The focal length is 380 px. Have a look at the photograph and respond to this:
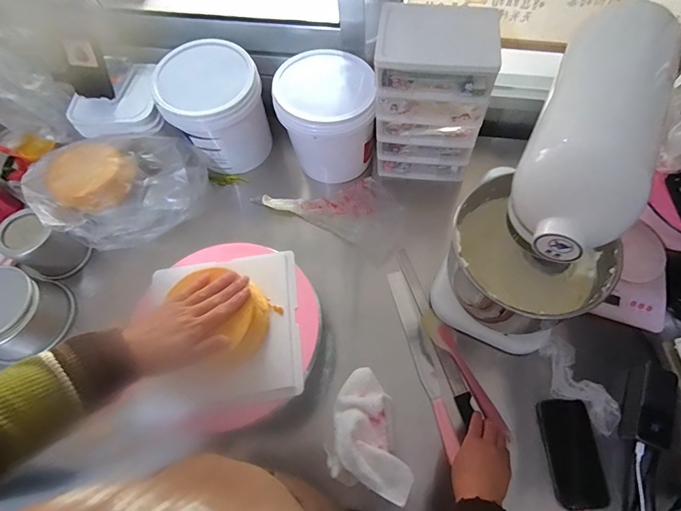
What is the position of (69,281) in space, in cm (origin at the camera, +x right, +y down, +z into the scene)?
(-53.6, 5.2, 81.9)

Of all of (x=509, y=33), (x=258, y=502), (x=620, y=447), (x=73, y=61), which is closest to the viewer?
(x=258, y=502)

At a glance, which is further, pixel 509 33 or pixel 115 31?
pixel 115 31

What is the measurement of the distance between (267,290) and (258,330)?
8.5 centimetres

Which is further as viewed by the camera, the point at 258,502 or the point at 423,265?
the point at 423,265

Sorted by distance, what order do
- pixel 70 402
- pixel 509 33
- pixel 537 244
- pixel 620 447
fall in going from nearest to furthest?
1. pixel 537 244
2. pixel 70 402
3. pixel 620 447
4. pixel 509 33

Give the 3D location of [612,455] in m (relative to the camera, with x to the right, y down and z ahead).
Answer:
(0.437, 0.321, 0.570)

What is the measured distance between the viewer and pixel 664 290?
643mm

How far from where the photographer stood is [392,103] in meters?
0.662

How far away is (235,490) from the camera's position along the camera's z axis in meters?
0.362

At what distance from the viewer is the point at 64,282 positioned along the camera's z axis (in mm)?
812

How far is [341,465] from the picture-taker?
1.924 feet

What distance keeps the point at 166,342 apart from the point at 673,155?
85.3cm

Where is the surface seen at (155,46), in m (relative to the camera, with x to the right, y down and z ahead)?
(-0.378, -0.433, 0.831)

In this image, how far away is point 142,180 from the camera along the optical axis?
0.742m

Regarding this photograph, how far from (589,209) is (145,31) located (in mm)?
887

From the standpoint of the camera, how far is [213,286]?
55.2 cm

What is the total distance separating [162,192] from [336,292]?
1.640ft

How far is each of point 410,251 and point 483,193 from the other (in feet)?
0.717

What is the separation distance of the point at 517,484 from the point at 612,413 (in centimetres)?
47.1

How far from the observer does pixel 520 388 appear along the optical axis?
1085mm

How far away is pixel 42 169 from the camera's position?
2.542ft

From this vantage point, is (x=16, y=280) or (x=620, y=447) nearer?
(x=620, y=447)
